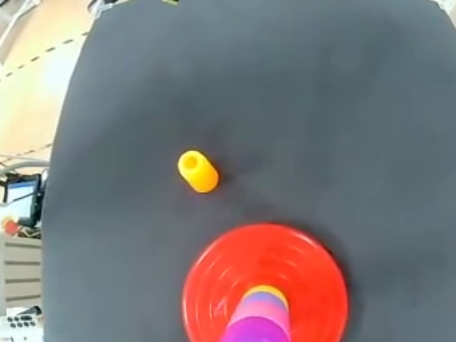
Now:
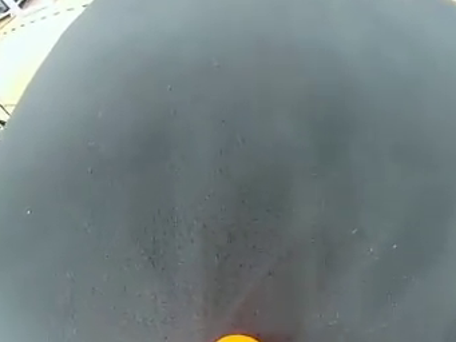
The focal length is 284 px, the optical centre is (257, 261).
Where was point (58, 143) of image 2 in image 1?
[101, 130]
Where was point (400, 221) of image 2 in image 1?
[258, 105]
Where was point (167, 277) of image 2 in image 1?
[169, 157]
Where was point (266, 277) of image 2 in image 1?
[208, 142]
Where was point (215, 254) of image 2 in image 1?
[186, 142]
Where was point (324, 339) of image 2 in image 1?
[238, 156]
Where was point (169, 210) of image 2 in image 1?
[164, 134]
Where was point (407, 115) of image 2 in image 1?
[255, 64]
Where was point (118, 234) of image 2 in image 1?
[144, 151]
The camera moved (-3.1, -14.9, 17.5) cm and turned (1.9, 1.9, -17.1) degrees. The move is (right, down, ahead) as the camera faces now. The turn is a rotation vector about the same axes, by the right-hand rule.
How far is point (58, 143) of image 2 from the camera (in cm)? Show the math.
Match in image 1: (101, 130)
Lens distortion: too large to triangulate
Depth by eye: about 14.6 cm
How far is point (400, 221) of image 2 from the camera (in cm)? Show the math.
Match in image 1: (258, 105)
Lens distortion: too large to triangulate
Depth by eye: about 13.5 cm
